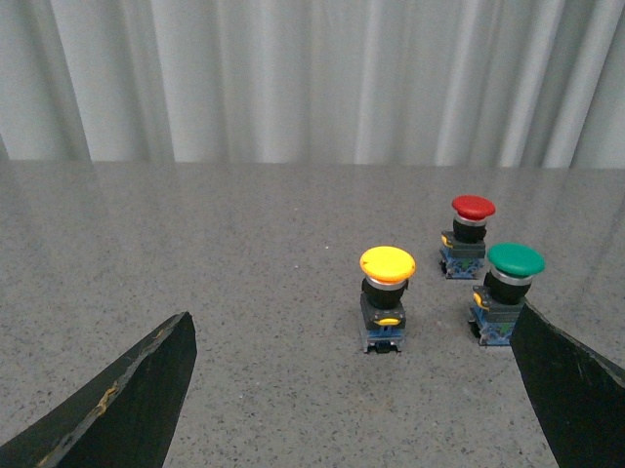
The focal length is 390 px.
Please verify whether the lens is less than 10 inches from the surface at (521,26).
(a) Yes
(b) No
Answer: (b) No
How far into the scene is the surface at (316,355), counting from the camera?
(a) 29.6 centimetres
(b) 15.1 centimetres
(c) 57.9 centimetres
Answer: (a) 29.6 centimetres
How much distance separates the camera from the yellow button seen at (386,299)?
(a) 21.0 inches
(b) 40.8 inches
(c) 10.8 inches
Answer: (c) 10.8 inches
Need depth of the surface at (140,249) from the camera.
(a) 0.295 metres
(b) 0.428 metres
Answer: (b) 0.428 metres
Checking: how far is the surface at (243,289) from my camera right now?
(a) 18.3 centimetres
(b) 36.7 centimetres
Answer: (b) 36.7 centimetres
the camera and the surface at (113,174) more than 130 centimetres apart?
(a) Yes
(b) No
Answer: (b) No
